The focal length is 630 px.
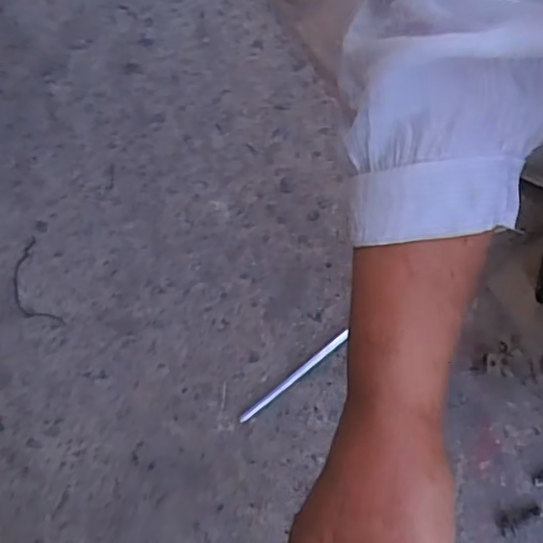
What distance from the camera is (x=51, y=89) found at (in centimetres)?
57.9

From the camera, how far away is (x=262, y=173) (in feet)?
1.819

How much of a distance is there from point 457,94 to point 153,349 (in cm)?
36.4

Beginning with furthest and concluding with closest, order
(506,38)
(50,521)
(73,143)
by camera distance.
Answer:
(73,143) → (50,521) → (506,38)

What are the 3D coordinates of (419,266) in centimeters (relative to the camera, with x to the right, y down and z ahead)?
(6.0, -0.2, 25.1)

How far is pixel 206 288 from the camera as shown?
0.541 meters

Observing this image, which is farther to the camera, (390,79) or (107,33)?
(107,33)

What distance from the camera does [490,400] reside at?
1.693ft

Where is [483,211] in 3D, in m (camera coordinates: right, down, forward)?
(0.089, -0.025, 0.259)

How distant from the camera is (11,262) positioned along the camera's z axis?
0.548 m

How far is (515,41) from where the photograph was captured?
0.754 ft

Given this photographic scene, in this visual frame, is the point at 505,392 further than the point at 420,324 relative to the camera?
Yes

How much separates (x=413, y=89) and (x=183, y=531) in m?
0.402

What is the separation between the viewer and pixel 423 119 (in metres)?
0.248

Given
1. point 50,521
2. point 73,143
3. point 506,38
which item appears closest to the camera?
point 506,38

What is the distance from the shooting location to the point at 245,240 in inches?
21.52

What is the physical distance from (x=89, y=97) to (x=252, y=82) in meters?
0.150

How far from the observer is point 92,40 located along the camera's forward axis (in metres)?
0.583

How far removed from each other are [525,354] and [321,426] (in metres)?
0.183

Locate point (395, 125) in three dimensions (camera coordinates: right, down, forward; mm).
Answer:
(50, -59, 250)

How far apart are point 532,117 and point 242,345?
32.8 centimetres

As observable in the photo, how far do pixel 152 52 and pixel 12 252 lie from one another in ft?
0.722

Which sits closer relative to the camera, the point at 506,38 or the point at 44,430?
the point at 506,38
